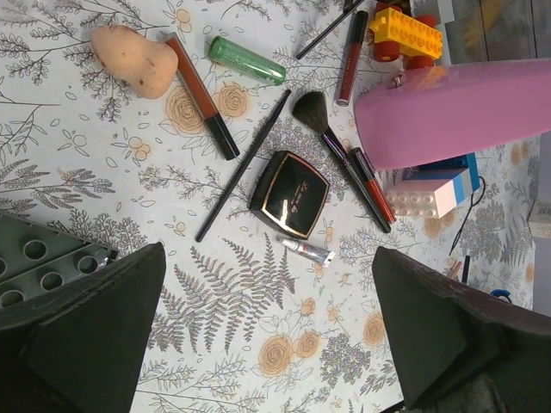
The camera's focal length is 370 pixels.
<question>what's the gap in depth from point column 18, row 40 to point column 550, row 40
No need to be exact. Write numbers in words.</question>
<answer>Seven inches</answer>
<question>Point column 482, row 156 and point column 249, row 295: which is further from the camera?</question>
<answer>Point column 482, row 156</answer>
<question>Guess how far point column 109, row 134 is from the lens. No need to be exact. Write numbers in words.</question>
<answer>Ten inches</answer>
